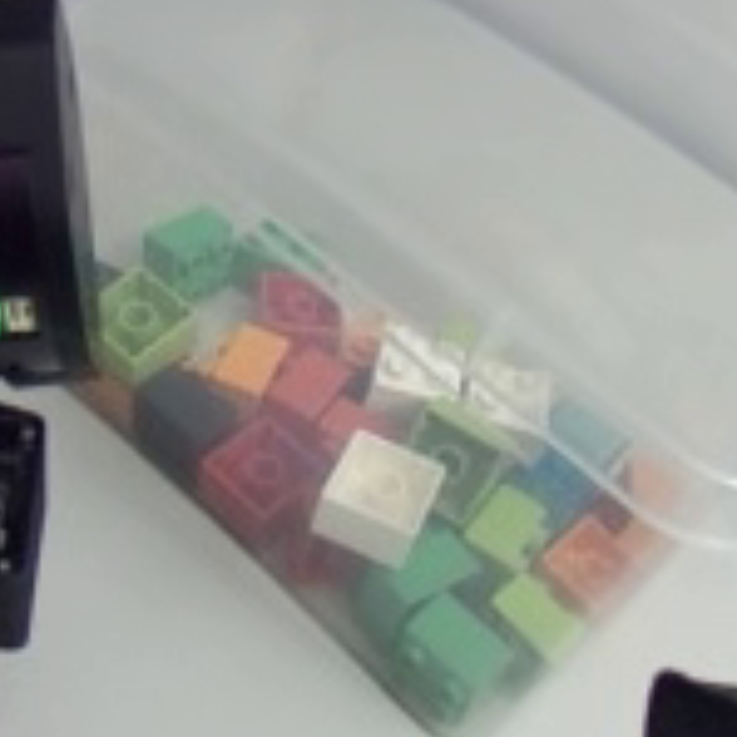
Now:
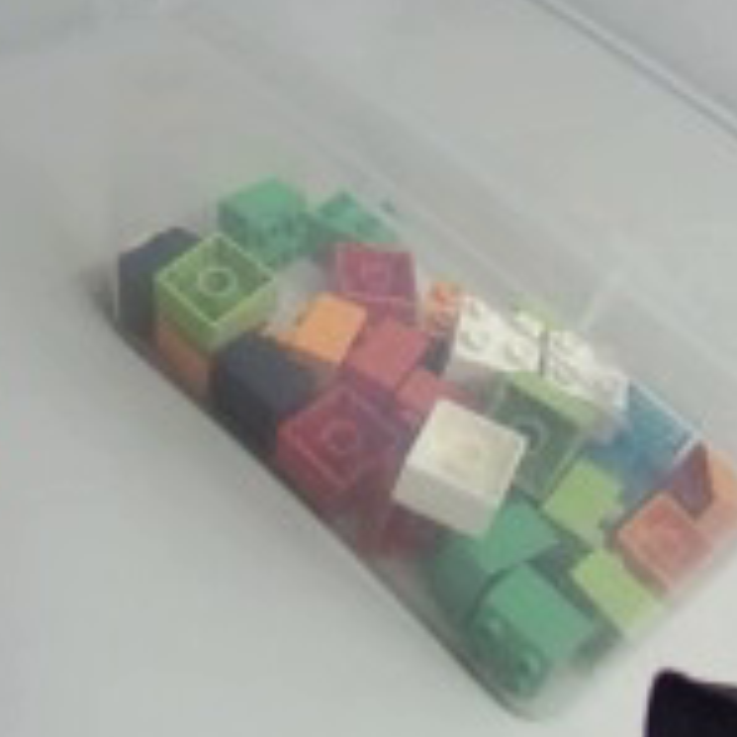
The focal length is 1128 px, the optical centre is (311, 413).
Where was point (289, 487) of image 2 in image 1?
[213, 518]
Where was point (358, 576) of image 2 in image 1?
[283, 606]
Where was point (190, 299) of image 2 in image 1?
[112, 334]
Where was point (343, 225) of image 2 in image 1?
[271, 252]
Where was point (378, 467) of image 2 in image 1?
[299, 497]
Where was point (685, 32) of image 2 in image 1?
[604, 53]
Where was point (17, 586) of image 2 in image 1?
out of view
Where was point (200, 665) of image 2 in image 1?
[132, 696]
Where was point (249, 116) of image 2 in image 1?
[162, 155]
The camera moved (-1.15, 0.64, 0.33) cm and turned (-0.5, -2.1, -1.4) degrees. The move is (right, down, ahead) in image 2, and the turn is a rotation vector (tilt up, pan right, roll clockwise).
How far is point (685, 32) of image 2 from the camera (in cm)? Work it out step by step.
Match in image 1: (604, 53)
Lens distortion: too large to triangulate
Estimated depth ≈ 36.5 cm
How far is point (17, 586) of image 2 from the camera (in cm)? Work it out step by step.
Match in image 1: out of view, so can't triangulate
Estimated depth ≈ 35.0 cm
